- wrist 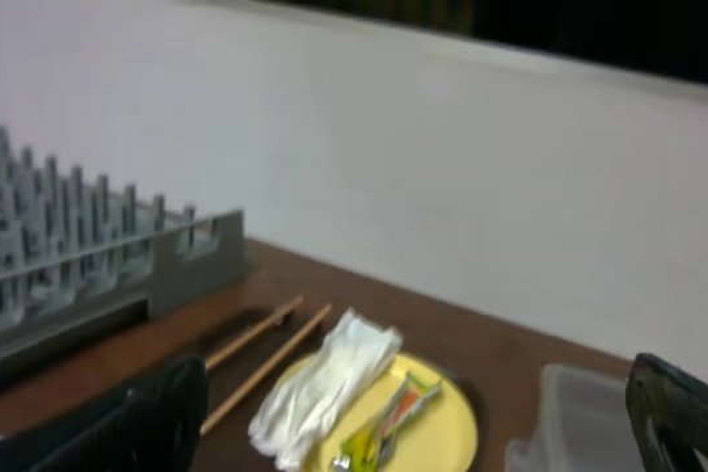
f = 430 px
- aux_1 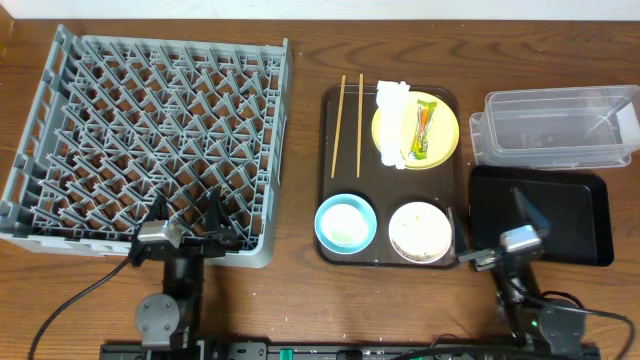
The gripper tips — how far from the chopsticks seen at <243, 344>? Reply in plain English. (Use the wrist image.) Looks like 40.5 centimetres.
